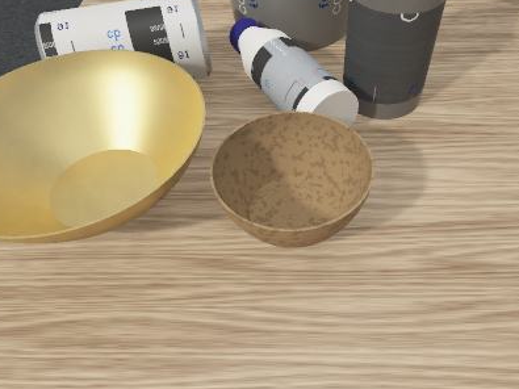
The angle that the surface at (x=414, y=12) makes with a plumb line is 1°.
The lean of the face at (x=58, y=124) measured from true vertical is 42°.
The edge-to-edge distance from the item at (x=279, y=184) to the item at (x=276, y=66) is 1.2cm.
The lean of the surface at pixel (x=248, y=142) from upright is 16°.
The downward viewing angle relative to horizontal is 50°.
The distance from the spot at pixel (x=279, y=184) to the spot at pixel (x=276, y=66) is 9.2cm.
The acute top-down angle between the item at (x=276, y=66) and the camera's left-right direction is 61°.
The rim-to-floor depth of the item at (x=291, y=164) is 4.1cm.
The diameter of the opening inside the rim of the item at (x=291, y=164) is 9.2cm.
